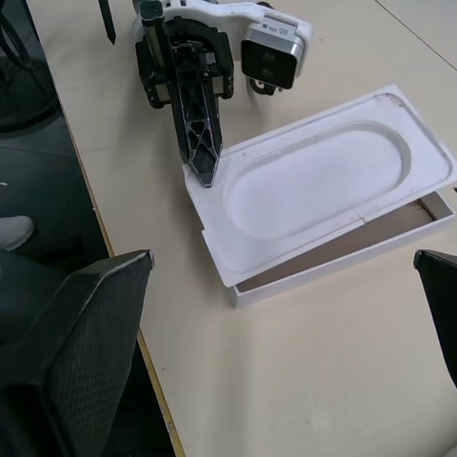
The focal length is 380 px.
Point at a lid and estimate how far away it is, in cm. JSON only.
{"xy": [307, 181], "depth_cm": 25.9}
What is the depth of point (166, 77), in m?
0.244
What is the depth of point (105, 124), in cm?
33.1
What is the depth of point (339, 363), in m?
0.232
